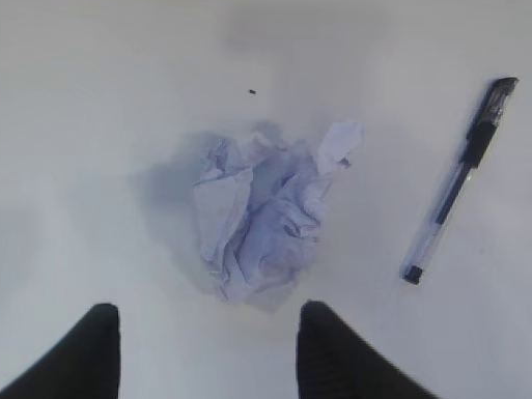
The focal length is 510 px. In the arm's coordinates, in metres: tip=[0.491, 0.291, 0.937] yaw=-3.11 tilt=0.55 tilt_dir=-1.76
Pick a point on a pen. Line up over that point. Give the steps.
Pen: at (486, 120)
Spot straight below the gripper: (166, 310)
Offset right in the picture ≈ 0.196 m
Offset up in the picture ≈ 0.118 m
Picture right, in the arm's axes = (cos(yaw), sin(yaw)) = (cos(-3.11), sin(-3.11)) = (-1.000, -0.032)
Picture up, in the arm's axes = (-sin(yaw), cos(yaw)) = (0.032, -1.000)
Move = offset right * picture right + offset up * picture up = 0.196 * (-1.000, -0.032) + 0.118 * (0.032, -1.000) = (-0.192, -0.124) m
Target = tip + move = (0.491, 0.291) + (-0.192, -0.124) = (0.299, 0.167) m
Length of the move = sqrt((-0.192)^2 + (-0.124)^2) = 0.229 m
Lined up before the move (within 0.02 m)? 0.229 >= 0.02, so no
